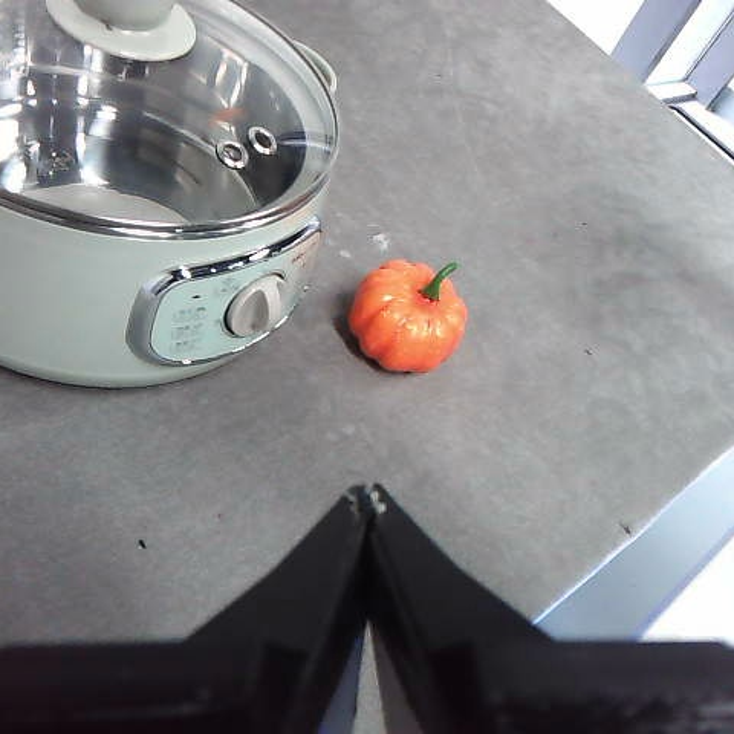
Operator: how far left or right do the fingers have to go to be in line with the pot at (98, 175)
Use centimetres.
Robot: 18.5 cm to the left.
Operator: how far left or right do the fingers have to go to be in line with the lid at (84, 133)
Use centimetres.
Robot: 18.4 cm to the left.
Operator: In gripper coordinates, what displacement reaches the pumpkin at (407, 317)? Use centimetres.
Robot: 2.8 cm to the right, 6.1 cm down and 33.7 cm forward.
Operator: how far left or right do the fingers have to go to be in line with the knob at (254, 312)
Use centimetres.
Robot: 6.1 cm to the left.
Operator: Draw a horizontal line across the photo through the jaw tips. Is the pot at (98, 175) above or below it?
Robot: Above.
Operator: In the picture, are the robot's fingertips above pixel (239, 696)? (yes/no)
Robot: Yes.
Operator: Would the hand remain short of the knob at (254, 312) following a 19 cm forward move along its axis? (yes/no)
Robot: Yes.
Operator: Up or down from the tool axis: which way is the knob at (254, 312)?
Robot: Down.
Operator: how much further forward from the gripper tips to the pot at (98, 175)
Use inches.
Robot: 15.2 in.
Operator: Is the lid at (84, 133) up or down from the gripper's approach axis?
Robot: Up.
